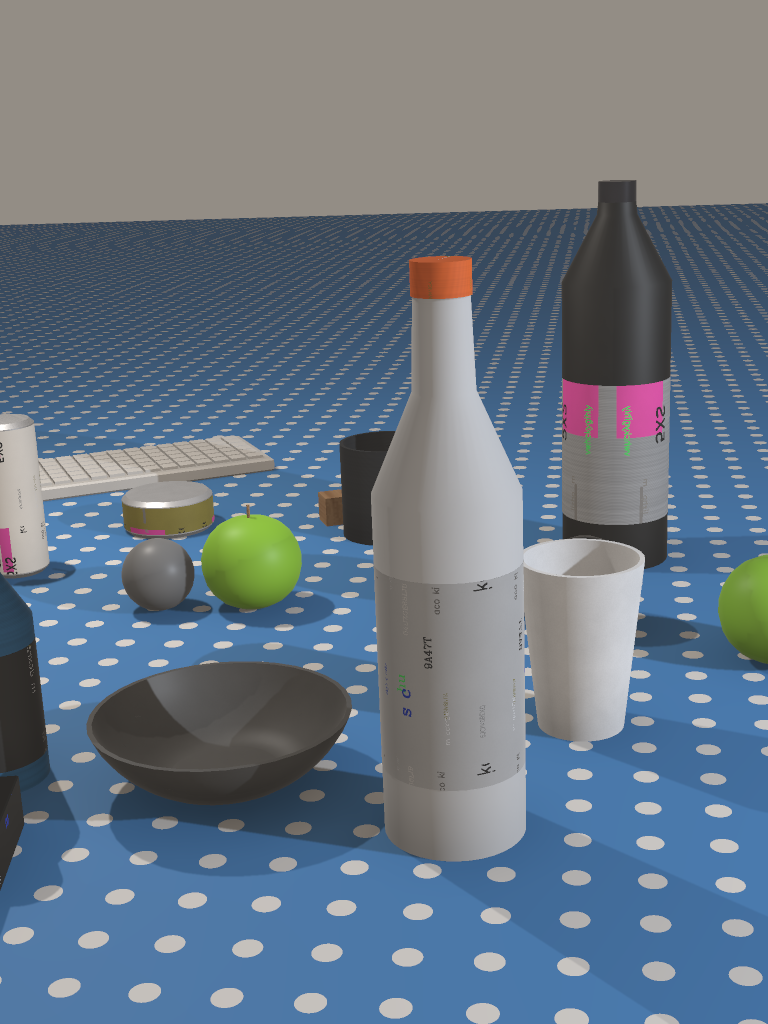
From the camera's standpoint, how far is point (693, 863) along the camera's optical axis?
2.284ft

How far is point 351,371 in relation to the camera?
2074 mm

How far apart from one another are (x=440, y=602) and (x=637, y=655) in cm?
33.4

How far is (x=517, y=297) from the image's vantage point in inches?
110.90

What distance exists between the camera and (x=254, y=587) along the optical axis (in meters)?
1.048

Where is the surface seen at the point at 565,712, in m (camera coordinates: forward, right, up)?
(0.830, 0.109, -0.121)

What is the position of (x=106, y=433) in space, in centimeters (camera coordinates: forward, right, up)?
(172.2, -34.6, 9.8)

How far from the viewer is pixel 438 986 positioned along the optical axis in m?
0.606

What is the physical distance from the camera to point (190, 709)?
0.855 meters

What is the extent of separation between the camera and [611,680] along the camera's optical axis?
0.823 meters

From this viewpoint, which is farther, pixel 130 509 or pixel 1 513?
pixel 130 509

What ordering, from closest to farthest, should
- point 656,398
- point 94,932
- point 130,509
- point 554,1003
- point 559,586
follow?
1. point 554,1003
2. point 94,932
3. point 559,586
4. point 656,398
5. point 130,509

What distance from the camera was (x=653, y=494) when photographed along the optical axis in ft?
3.696

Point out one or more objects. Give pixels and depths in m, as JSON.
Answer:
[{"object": "ball", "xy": [158, 574], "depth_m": 1.057}, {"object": "bowl", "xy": [220, 729], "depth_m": 0.851}]

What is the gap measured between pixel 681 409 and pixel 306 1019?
125.8 cm

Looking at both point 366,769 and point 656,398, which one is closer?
point 366,769

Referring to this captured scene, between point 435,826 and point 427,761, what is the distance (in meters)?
0.036

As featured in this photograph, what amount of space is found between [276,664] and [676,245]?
309.1 cm
